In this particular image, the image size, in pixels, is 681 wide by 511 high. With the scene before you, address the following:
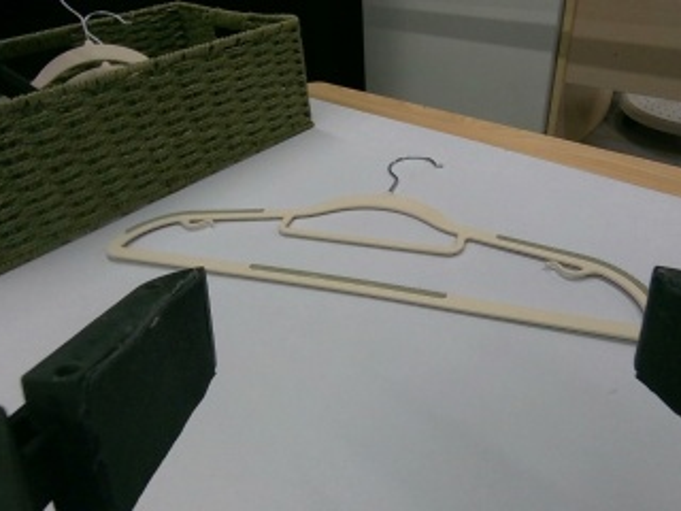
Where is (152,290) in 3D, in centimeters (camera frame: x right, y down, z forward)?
(-3.1, 0.6, 8.0)

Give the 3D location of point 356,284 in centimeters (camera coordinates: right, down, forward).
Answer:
(1.2, 2.0, 32.7)

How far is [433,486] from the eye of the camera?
21.1 centimetres

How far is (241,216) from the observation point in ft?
1.360

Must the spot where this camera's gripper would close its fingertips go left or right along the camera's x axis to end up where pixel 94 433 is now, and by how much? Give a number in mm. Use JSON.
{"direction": "left", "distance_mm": 50}

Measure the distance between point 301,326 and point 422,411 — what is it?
0.099 meters

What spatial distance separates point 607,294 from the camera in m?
0.288

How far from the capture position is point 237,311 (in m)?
0.322

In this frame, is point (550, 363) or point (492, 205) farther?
point (492, 205)

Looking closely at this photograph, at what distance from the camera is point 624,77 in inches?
49.32

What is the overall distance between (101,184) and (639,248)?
1.443ft

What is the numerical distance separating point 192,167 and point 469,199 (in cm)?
27.1

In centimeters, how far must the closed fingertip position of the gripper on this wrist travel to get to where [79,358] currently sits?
7.2

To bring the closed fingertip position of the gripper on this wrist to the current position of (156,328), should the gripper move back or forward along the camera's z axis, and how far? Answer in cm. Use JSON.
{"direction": "back", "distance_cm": 3.9}

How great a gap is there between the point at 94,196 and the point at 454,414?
0.353m

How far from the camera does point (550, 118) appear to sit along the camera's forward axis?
144.7cm

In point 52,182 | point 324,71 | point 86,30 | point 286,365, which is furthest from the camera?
point 324,71

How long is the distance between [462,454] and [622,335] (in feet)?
0.409

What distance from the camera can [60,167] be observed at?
1.291 ft

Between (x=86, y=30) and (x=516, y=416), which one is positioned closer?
(x=516, y=416)

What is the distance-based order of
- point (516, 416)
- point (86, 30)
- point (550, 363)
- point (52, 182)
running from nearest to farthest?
point (516, 416) < point (550, 363) < point (52, 182) < point (86, 30)

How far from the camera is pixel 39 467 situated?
0.060 metres

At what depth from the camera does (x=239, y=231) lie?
40.1cm

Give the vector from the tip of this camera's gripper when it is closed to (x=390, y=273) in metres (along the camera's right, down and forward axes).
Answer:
(0.018, 0.007, 0.222)

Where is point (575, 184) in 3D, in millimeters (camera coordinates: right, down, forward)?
(209, -63, 392)

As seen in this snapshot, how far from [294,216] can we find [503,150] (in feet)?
0.733
